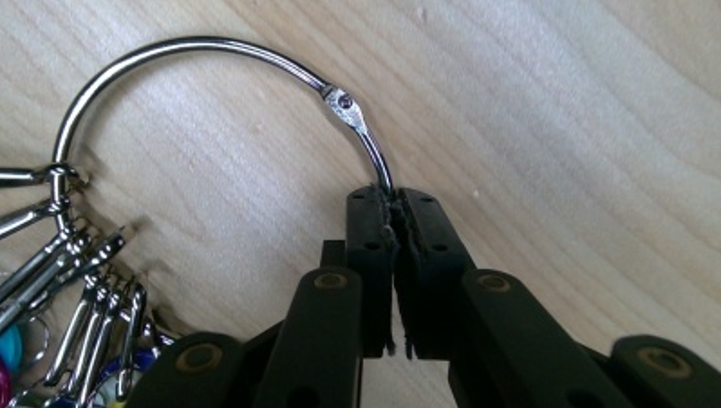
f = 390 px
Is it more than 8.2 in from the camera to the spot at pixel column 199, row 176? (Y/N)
N
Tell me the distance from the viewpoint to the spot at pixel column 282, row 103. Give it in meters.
0.100 m
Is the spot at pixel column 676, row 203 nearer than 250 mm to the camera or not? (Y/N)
Y
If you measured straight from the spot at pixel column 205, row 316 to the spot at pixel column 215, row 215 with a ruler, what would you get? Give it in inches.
1.2 in
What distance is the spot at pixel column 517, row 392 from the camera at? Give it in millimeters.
51 mm
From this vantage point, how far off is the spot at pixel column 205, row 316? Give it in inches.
4.5 in
